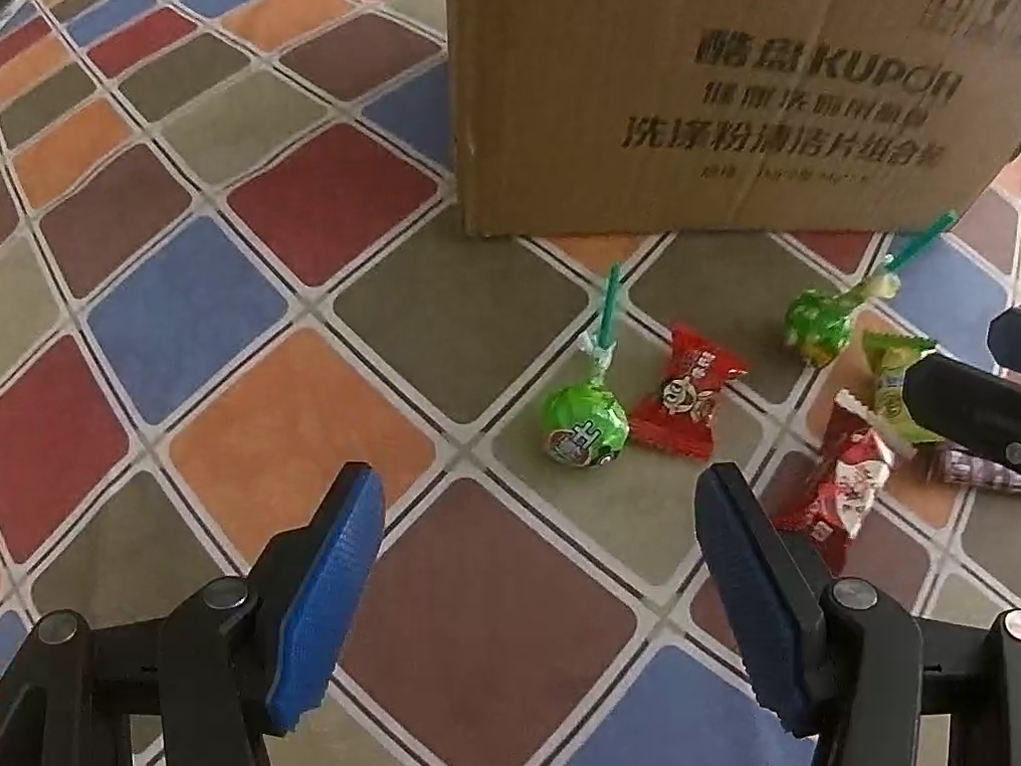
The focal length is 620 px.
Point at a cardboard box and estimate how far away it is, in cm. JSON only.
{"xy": [717, 10], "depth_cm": 14.7}
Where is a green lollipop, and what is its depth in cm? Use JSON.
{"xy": [588, 428], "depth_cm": 16.5}
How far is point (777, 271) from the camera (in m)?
0.231
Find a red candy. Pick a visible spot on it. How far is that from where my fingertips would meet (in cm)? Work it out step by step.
Where the fingertips would meet: pixel (537, 476), depth ≈ 13.1 cm
Red candy: pixel (672, 419), depth ≈ 18.1 cm
Ahead = object depth - fingertip depth = 18.1 - 13.1 = 5.0 cm
Right of the fingertips ≈ 4.1 cm
Down from the fingertips ≈ -0.3 cm
Straight-line distance = sqrt(ahead^2 + right^2 + down^2) = sqrt(5.0^2 + 4.1^2 + (-0.3)^2) = 6.5 cm
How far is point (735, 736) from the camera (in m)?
0.137
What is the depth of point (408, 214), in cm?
23.4
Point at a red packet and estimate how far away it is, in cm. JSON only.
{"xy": [839, 492], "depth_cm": 16.0}
